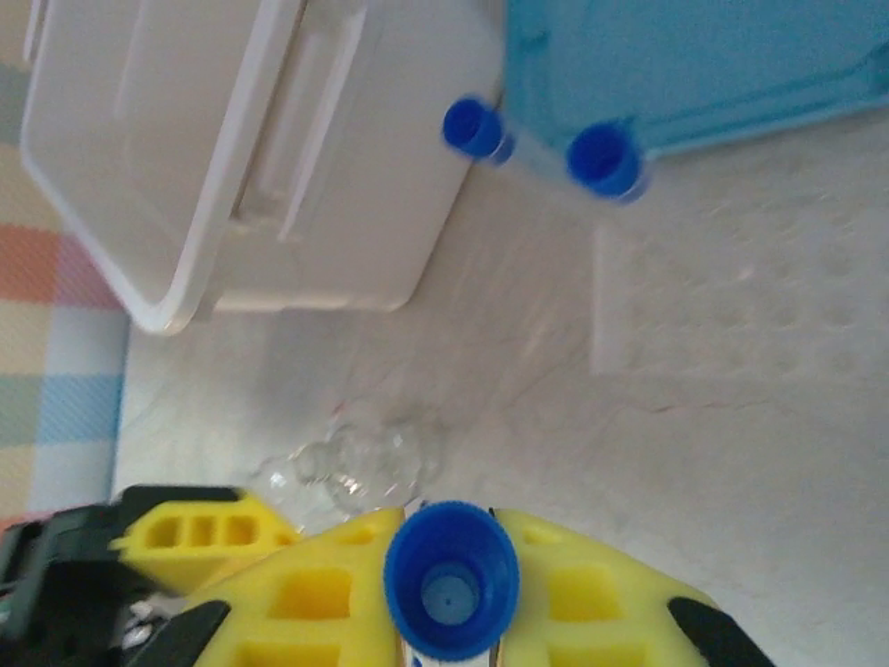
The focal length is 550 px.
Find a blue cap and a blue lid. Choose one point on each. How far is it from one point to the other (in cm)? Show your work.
Blue cap: pixel (452, 563), depth ≈ 7.3 cm
Blue lid: pixel (470, 125), depth ≈ 15.2 cm
Offset in the image plane ≈ 9.0 cm
Depth offset = 15.2 − 7.3 = 7.9 cm
Straight-line distance = √(offset in the image plane² + depth offset²) = √(9.0² + 7.9²) = 12.0 cm
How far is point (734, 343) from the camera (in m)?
0.25
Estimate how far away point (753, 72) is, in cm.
24.8
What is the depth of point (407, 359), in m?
0.38
